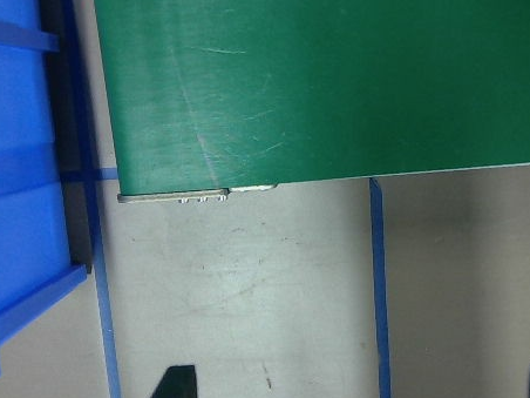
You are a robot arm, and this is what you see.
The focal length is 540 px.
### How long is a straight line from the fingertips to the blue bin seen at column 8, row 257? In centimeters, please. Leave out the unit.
31.5

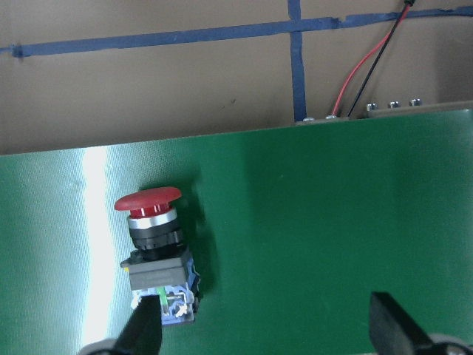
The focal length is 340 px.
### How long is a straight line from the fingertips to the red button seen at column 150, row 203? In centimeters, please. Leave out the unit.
8.9

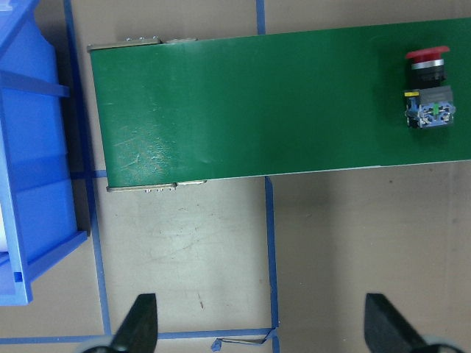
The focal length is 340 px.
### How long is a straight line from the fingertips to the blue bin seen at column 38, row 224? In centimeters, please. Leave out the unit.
31.6

